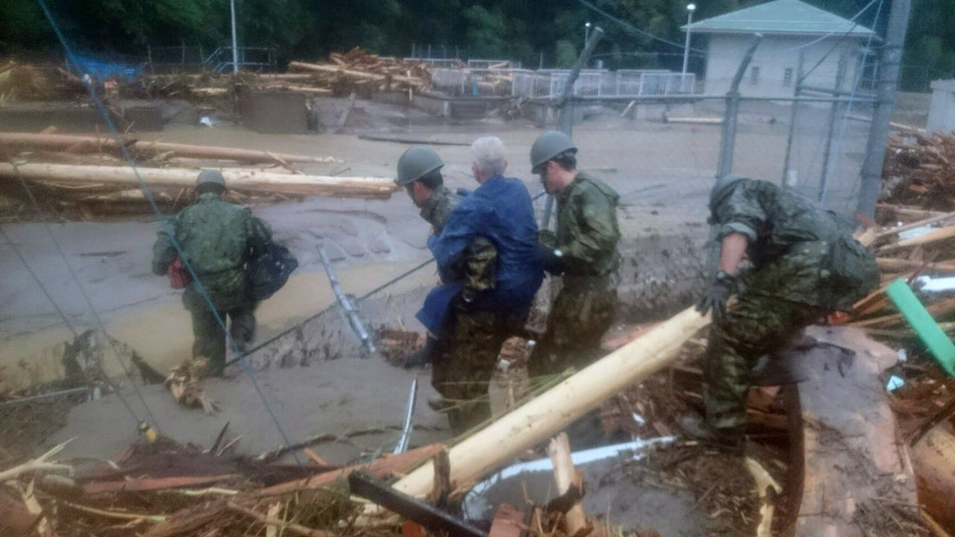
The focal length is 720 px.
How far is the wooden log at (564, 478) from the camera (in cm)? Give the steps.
Edges: (557, 435), (577, 532)
Real span ≈ 38.3 cm
Span in pixels = sqrt((577 - 557)^2 + (532 - 435)^2) = 99 px
Distance from the camera = focal length * real span / span in pixels = 720 * 38.3 / 99 = 278.5 cm
